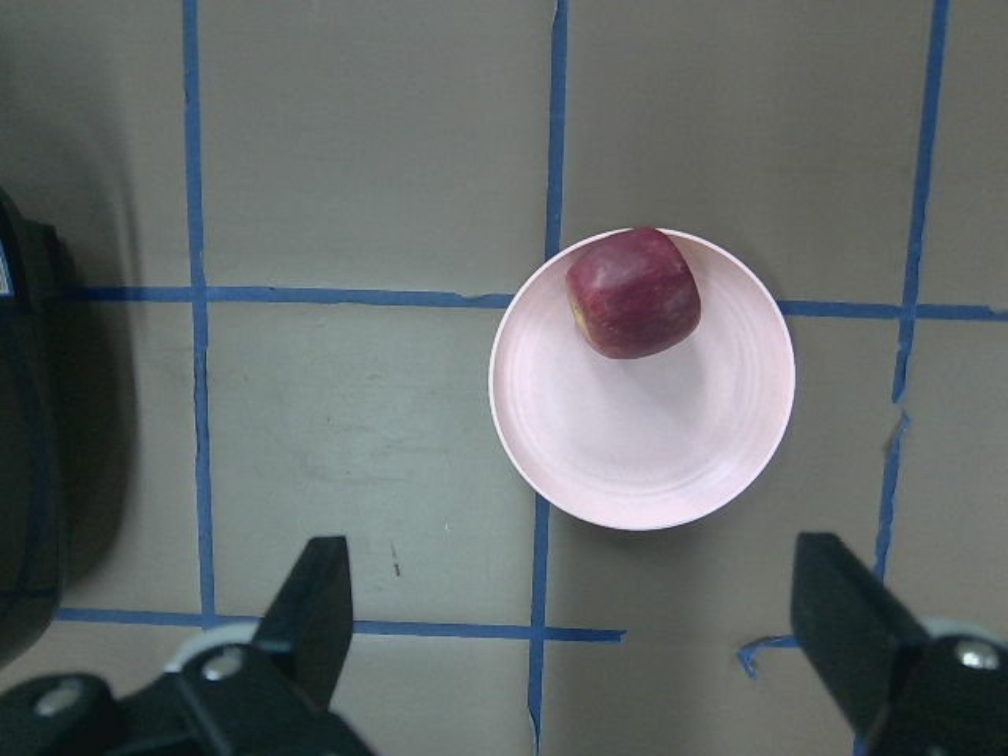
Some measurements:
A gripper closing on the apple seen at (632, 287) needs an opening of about 7.3 centimetres.
